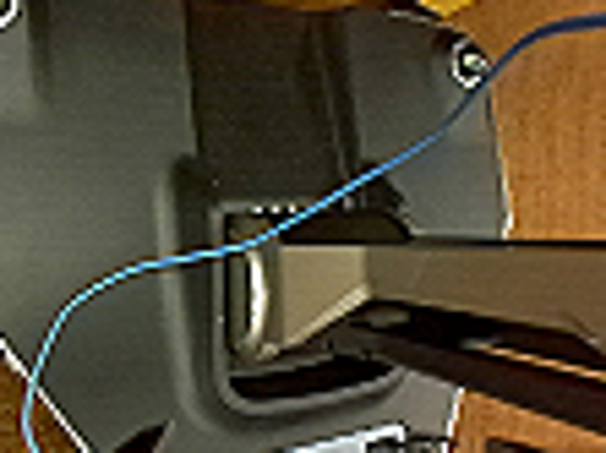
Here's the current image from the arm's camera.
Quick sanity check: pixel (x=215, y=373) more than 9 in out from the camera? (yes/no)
Yes.
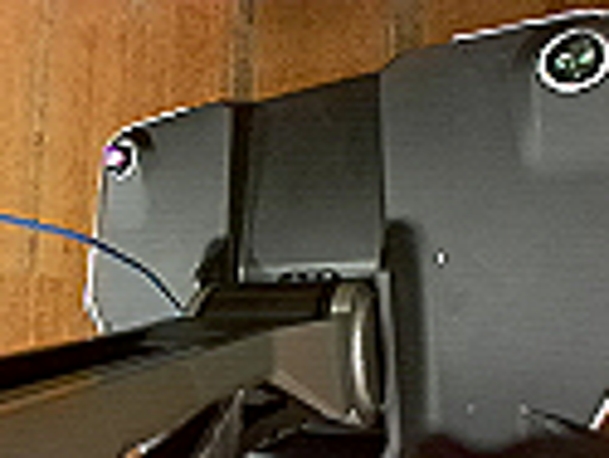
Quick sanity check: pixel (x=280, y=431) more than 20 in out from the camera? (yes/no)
No.
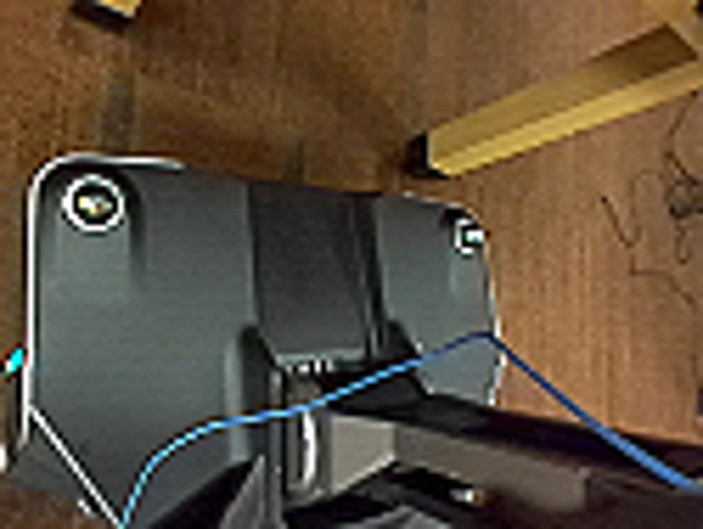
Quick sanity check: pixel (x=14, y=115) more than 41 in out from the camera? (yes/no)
No.
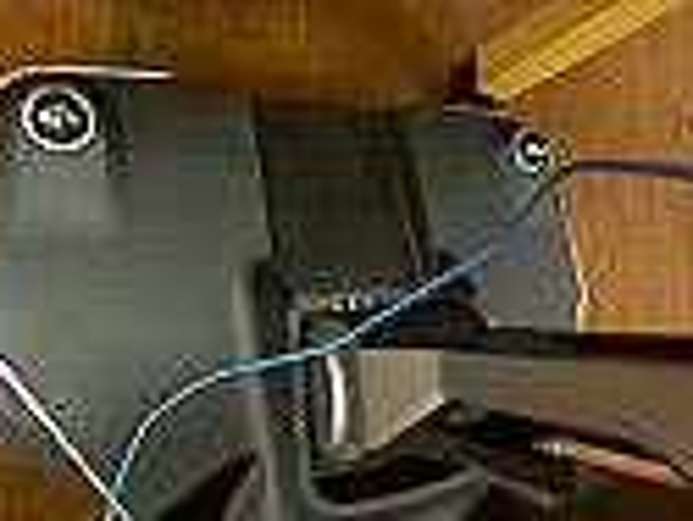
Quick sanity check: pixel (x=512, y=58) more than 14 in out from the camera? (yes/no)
Yes.
